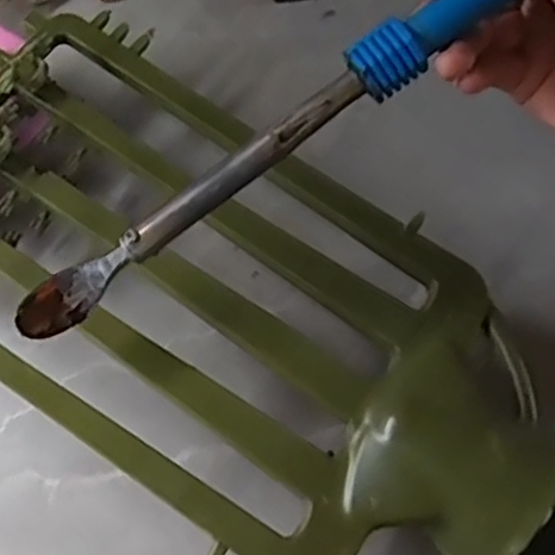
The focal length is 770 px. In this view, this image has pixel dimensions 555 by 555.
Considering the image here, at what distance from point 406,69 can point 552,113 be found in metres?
0.079

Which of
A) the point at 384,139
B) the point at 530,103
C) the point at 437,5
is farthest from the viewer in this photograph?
the point at 384,139

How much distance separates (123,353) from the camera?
1.193 ft

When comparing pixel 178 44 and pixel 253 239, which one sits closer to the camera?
pixel 253 239

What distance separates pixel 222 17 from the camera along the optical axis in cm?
52.6

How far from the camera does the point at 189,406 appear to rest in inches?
14.39

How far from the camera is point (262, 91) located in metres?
0.501

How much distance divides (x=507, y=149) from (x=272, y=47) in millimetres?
169

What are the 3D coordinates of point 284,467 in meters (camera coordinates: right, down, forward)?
(0.002, 0.087, 0.366)

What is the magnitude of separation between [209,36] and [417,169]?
6.50 inches

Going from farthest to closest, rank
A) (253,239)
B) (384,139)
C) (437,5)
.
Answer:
(384,139) → (253,239) → (437,5)

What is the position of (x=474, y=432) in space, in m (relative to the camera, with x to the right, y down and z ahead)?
(0.086, 0.068, 0.359)

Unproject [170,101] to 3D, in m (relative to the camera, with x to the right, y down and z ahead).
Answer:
(-0.058, -0.095, 0.411)

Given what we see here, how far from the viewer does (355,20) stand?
547 mm

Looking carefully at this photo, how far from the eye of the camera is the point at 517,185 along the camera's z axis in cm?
47.9

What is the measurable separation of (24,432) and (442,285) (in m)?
0.232

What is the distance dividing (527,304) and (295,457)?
0.591 feet

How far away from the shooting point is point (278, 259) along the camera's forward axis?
0.394 m

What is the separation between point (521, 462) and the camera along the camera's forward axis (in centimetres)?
35.3

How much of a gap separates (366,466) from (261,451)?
0.156 ft

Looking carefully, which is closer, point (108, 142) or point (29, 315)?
point (29, 315)

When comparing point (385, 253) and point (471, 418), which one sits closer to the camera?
point (471, 418)

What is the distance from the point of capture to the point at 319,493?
36.4cm
